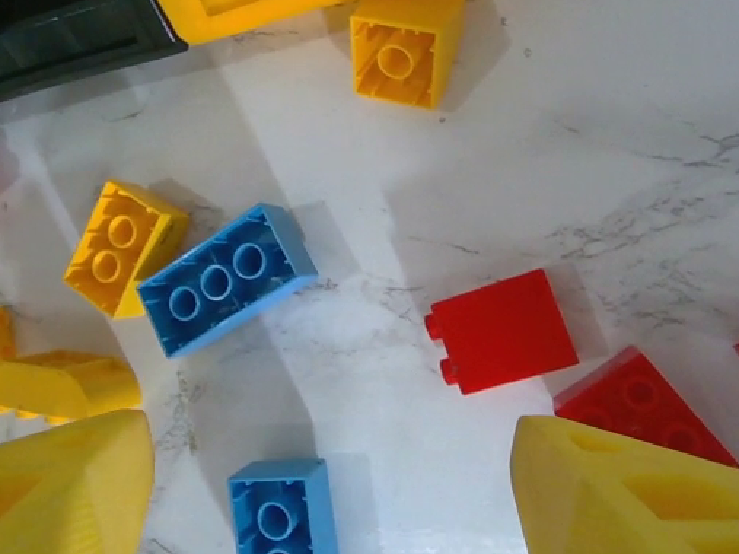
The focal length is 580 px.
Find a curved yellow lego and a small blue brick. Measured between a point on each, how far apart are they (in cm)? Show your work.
Curved yellow lego: pixel (61, 385), depth ~ 22.3 cm
Small blue brick: pixel (257, 261), depth ~ 21.6 cm
Offset in the image plane ~ 9.2 cm
Depth offset = 22.3 - 21.6 = 0.7 cm
Distance = sqrt(offset in the image plane**2 + depth offset**2) = sqrt(9.2**2 + 0.7**2) = 9.2 cm
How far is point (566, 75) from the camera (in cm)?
19.7
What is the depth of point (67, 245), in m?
0.267
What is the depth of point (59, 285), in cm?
26.7
